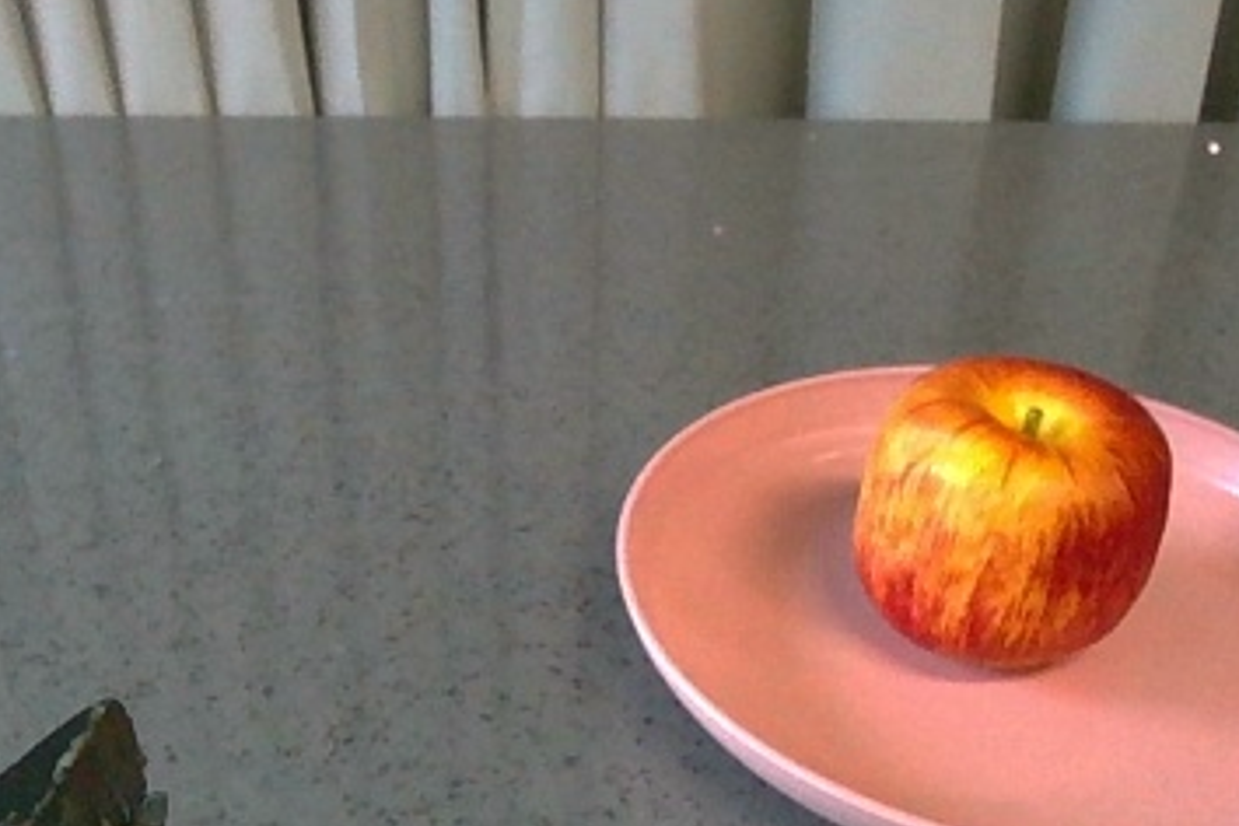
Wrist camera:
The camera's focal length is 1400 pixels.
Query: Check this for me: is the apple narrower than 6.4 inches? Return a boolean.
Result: true
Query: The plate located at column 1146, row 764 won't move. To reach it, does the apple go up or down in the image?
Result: down
